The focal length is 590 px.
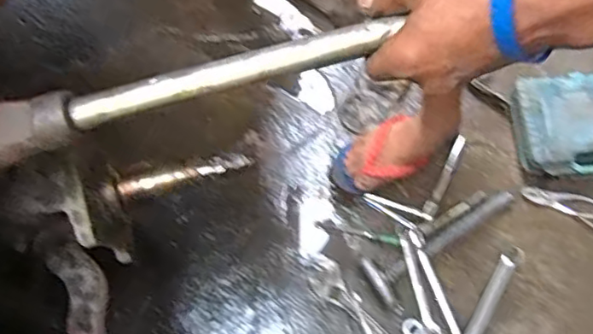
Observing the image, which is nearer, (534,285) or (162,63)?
(534,285)

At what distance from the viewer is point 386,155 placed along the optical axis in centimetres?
102.0

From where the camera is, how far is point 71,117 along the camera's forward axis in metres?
0.405

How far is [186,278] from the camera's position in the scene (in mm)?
985

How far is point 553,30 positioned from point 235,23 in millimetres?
922

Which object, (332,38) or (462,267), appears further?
(462,267)

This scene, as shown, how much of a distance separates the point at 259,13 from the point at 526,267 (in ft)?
2.282

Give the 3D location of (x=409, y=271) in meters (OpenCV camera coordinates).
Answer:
(0.188, 0.174, 0.965)

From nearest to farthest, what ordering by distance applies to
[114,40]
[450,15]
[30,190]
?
[450,15] < [30,190] < [114,40]

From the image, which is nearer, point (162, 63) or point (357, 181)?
point (357, 181)

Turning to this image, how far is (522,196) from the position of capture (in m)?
1.021

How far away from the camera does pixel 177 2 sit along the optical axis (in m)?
1.166

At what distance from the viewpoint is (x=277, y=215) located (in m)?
1.023

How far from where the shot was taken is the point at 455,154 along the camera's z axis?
104.9 centimetres

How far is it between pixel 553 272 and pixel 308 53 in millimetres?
766

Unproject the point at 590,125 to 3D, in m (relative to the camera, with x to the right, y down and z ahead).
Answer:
(0.513, -0.073, 1.005)

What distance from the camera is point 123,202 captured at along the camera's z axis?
573 mm

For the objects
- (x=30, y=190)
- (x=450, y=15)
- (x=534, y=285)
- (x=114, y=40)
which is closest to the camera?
(x=450, y=15)

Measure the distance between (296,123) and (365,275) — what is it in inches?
11.88

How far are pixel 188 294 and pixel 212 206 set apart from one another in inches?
6.03

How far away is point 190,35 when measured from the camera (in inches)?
45.57

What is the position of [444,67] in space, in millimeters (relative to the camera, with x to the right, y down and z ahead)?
(89, -59, 353)

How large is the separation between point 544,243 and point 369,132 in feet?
1.194
